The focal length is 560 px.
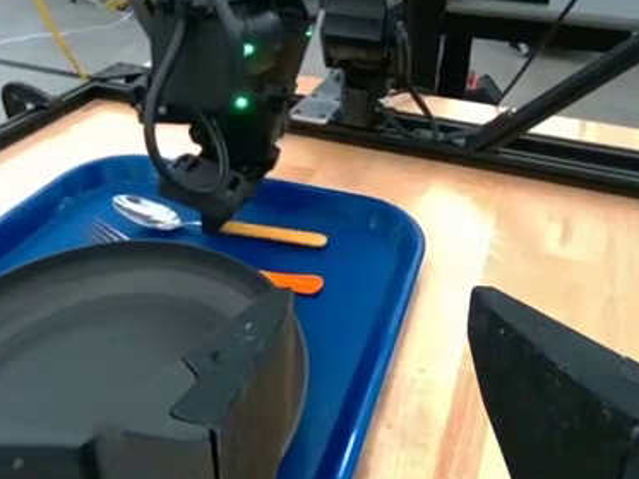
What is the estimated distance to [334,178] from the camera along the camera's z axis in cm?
58.5

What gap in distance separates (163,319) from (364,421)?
16.5 centimetres

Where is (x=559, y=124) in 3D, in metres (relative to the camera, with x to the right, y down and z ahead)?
(0.303, -0.146, 0.691)

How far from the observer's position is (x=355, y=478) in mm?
317

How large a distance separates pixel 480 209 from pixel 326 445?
30.0cm

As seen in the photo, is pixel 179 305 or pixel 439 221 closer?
pixel 179 305

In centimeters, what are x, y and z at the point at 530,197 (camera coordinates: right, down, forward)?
(21.3, -4.3, 55.6)

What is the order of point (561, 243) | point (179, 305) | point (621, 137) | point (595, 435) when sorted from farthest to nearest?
point (621, 137) → point (561, 243) → point (179, 305) → point (595, 435)

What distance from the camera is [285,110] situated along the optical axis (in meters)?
0.398

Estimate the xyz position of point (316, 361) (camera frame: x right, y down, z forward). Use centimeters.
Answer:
(-0.2, 8.4, 38.6)

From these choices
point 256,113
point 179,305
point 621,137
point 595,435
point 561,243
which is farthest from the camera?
point 621,137

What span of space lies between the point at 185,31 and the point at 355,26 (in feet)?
0.915

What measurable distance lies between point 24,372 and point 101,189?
9.46 inches

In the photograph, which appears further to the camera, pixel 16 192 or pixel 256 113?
pixel 16 192

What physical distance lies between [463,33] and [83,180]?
2.250 ft

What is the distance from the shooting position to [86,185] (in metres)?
0.549

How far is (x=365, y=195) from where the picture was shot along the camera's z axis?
51.6 centimetres

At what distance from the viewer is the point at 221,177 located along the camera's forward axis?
1.199 feet

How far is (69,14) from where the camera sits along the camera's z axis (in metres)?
4.356

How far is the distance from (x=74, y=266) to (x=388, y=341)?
233 mm

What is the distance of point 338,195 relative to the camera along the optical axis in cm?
52.2

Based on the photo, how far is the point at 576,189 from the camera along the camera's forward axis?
0.572m

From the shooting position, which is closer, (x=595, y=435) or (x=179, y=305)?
(x=595, y=435)
